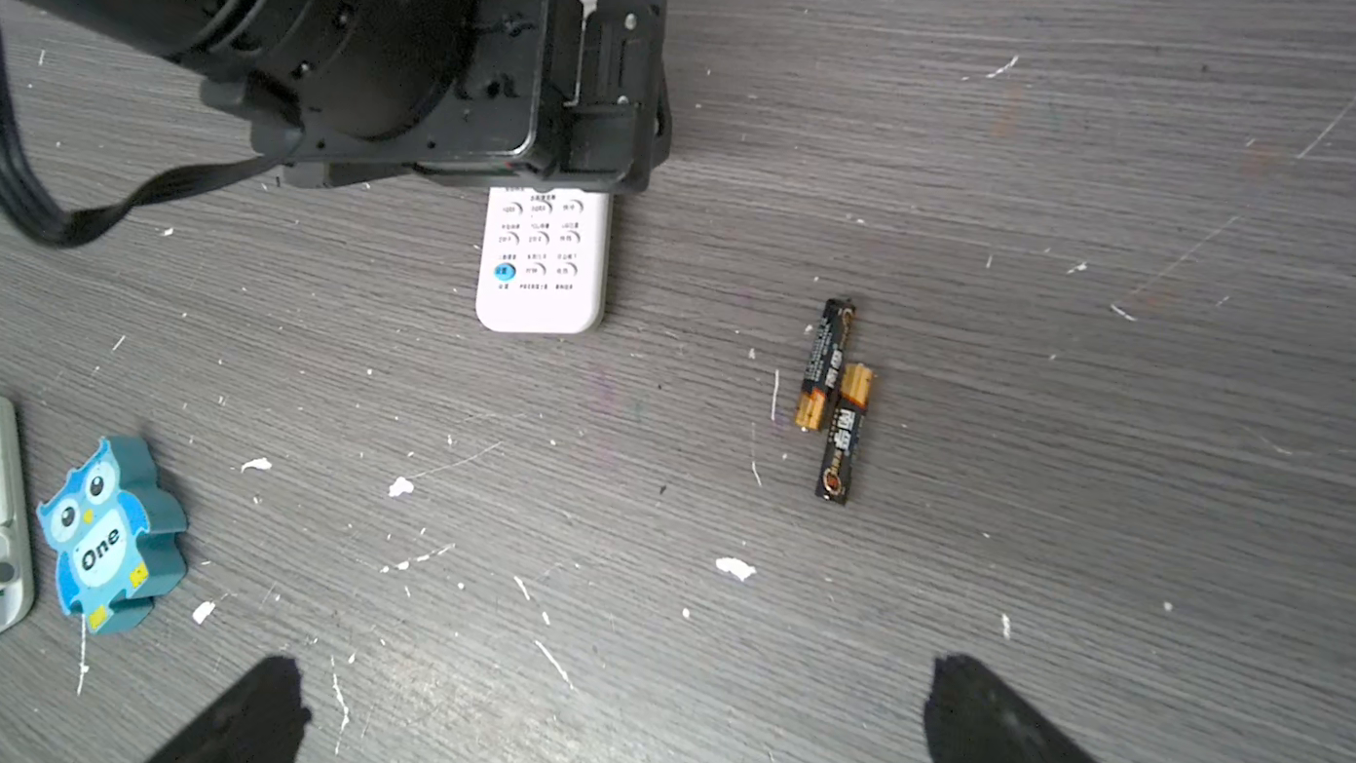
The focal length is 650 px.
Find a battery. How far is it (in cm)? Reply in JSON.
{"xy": [834, 325], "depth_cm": 22.2}
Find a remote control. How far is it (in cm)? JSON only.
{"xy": [548, 228], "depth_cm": 24.9}
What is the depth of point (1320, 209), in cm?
19.7
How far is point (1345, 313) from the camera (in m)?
0.19
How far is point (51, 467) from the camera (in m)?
0.33
